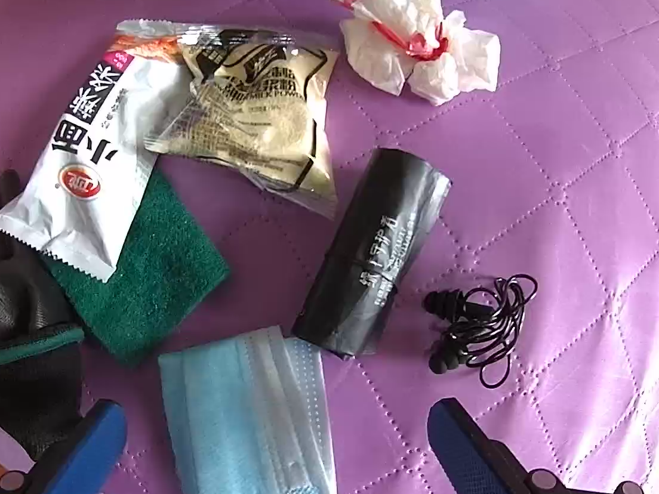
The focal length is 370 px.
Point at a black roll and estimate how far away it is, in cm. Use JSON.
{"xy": [391, 214], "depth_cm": 11.9}
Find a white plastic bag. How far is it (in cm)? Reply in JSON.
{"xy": [400, 39], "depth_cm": 10.8}
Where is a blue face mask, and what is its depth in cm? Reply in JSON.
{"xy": [245, 403], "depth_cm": 12.0}
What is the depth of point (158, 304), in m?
0.146
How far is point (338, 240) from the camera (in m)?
0.125
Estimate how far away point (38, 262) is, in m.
0.134
